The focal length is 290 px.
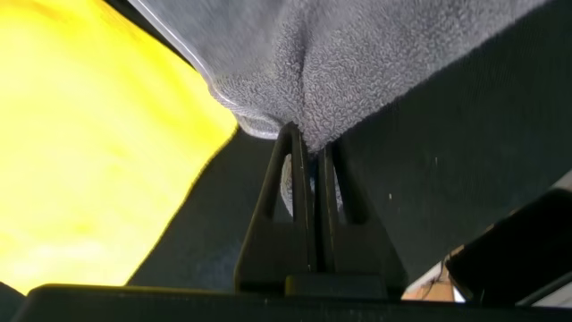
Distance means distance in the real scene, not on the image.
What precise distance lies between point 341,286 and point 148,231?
0.219 meters

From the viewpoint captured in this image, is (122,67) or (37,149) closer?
(122,67)

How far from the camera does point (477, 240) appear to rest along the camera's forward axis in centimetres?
22.9

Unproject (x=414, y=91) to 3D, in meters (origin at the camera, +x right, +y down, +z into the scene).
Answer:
(0.090, -0.046, 0.193)

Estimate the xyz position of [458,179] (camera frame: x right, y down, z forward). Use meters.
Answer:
(0.131, 0.014, 0.212)

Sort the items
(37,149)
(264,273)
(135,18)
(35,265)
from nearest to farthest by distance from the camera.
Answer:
(264,273)
(135,18)
(37,149)
(35,265)

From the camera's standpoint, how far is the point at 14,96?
20.9 centimetres

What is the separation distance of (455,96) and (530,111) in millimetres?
52

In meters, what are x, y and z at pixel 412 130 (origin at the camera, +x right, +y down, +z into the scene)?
(0.092, -0.021, 0.202)

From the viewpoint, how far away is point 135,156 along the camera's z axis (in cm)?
22.1

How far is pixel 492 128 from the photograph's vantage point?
19.8cm

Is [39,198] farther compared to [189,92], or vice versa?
[39,198]

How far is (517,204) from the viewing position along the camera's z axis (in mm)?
215

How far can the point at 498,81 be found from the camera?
0.614 feet

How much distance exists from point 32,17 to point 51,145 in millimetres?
91

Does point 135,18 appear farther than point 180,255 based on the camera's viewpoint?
No

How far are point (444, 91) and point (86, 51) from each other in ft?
0.797

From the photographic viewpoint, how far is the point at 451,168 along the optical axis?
20.9 cm

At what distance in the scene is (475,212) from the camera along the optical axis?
220 millimetres

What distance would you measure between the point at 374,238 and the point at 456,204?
174mm

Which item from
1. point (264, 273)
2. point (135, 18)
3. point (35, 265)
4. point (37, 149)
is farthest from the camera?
point (35, 265)

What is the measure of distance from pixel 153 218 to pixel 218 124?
3.99 inches

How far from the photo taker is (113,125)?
0.699 feet
